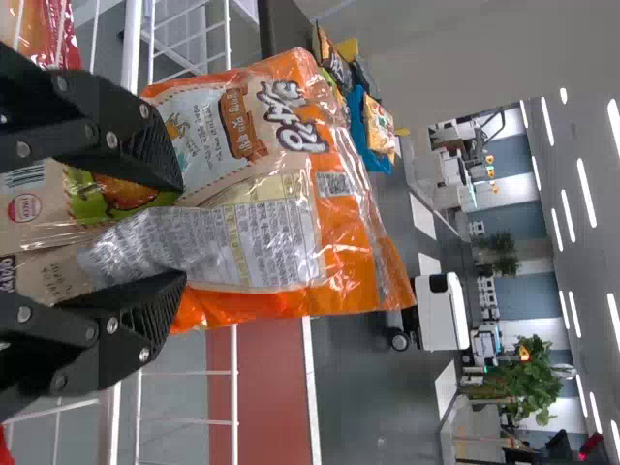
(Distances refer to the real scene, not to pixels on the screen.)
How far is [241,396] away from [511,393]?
6413 mm

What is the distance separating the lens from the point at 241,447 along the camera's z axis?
1.730 m

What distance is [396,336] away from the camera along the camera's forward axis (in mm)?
3719

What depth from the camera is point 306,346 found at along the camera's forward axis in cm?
236.4

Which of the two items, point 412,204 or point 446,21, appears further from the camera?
point 412,204

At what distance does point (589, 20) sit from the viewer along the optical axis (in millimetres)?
1322

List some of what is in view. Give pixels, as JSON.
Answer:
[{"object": "orange bag", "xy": [281, 184]}]

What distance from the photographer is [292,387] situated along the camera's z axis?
2153 millimetres

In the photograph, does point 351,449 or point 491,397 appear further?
point 491,397

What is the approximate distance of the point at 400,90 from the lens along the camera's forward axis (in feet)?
5.538

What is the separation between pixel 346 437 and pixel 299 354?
2.797ft

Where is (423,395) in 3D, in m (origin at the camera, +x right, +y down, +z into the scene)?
(1.319, 2.000, 4.574)

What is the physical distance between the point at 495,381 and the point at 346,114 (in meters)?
7.276

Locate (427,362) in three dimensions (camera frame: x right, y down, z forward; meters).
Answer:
(1.487, 1.745, 4.992)

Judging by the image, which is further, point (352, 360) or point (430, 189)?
point (430, 189)

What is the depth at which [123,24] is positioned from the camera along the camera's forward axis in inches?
58.29

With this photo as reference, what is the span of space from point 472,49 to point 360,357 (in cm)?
240.3

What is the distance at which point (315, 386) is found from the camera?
238.5 cm
